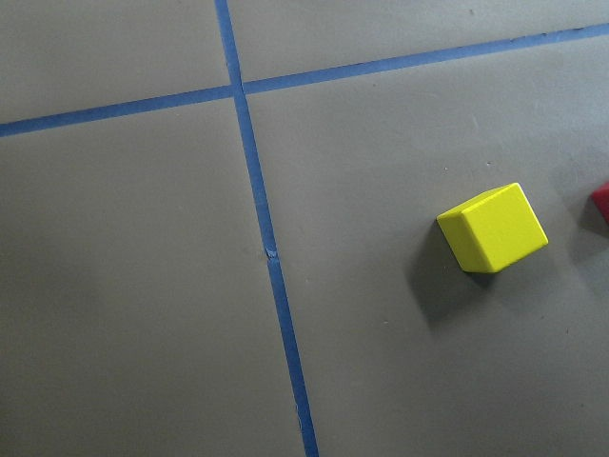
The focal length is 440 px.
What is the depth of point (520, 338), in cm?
35.7
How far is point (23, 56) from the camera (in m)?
0.339
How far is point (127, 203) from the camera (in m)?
0.338
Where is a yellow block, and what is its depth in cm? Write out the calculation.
Position in the image: (493, 228)
Edge pixels: (453, 251), (532, 210)
Span in pixels = √((532 − 453)² + (251 − 210)²) = 89 px
Actual span ≈ 6.4 cm
Distance from the camera = focal length × actual span / span in pixels = 440 × 6.4 / 89 = 31.6 cm
